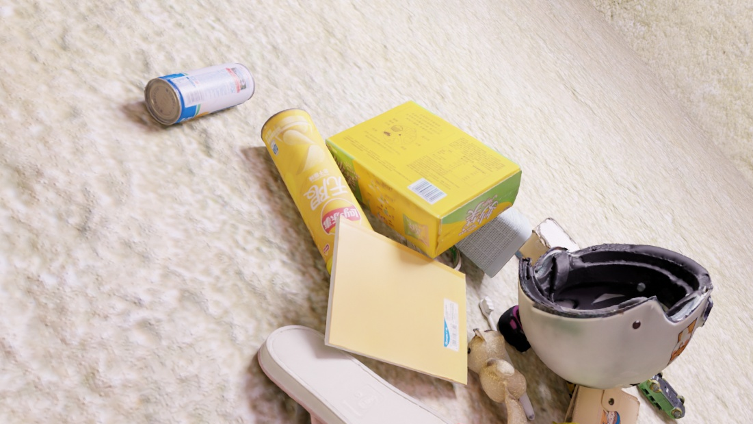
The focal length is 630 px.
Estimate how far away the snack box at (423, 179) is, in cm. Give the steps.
Edges: (357, 123), (487, 223)
Physical size across the line of sight: about 21.2 cm
Size in pixels = sqrt((487 - 357)^2 + (223 - 123)^2) = 164 px
Distance from the camera = focal length * physical size / size in pixels = 630 * 21.2 / 164 = 81.4 cm
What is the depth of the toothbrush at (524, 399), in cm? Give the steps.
Edges: (482, 298), (531, 420)
Physical size across the line of sight: about 17.5 cm
Size in pixels = sqrt((531 - 482)^2 + (420 - 298)^2) = 131 px
Distance from the camera = focal length * physical size / size in pixels = 630 * 17.5 / 131 = 84.2 cm
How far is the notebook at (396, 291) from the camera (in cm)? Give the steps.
Edges: (339, 217), (467, 383)
Physical size across the line of sight: about 23.5 cm
Size in pixels = sqrt((467 - 339)^2 + (383 - 217)^2) = 210 px
Distance from the camera = focal length * physical size / size in pixels = 630 * 23.5 / 210 = 70.5 cm
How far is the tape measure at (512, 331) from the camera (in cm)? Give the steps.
Edges: (509, 308), (522, 352)
Physical size across the line of sight: about 6.4 cm
Size in pixels = sqrt((522 - 509)^2 + (352 - 308)^2) = 46 px
Distance from the camera = focal length * physical size / size in pixels = 630 * 6.4 / 46 = 87.7 cm
